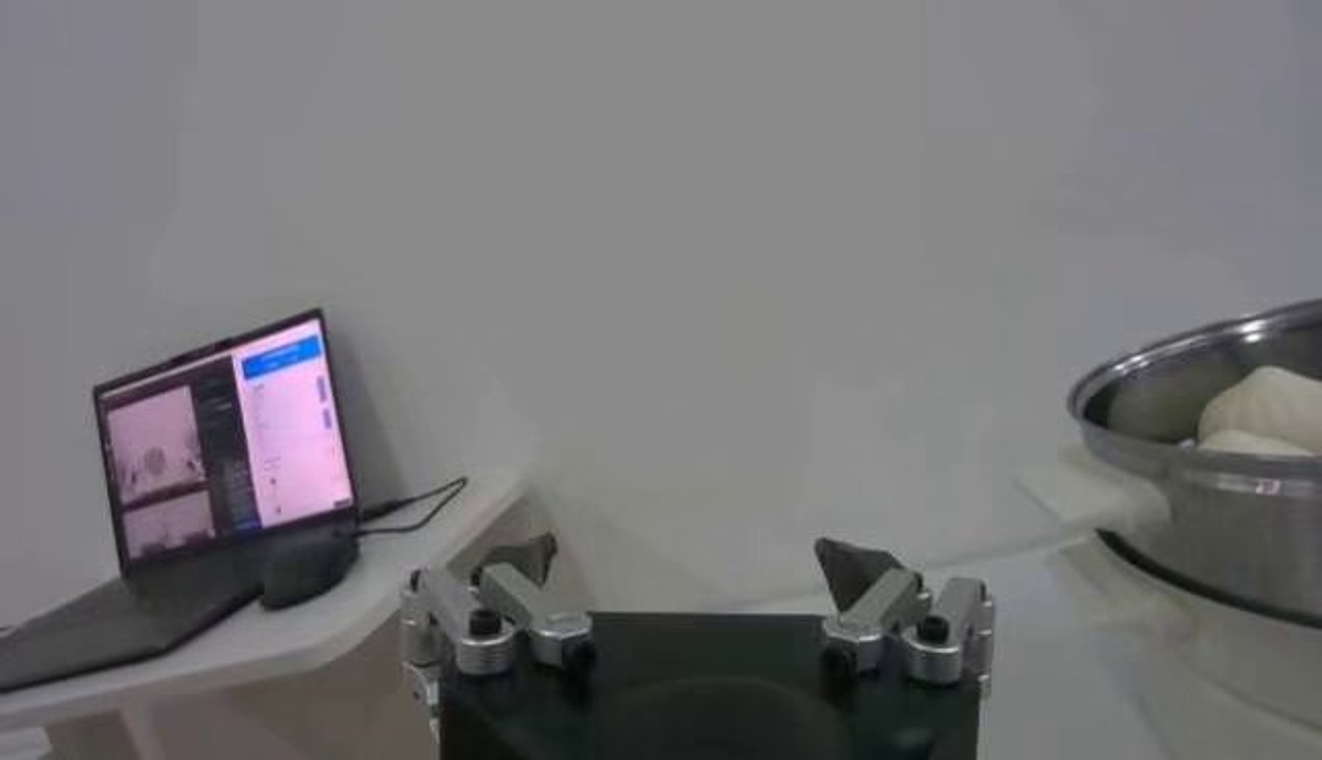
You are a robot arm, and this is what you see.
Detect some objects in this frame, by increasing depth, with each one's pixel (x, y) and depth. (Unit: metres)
1. metal steamer pot: [1244, 531]; 0.288 m
2. black computer mouse: [296, 573]; 0.561 m
3. black laptop: [222, 455]; 0.798 m

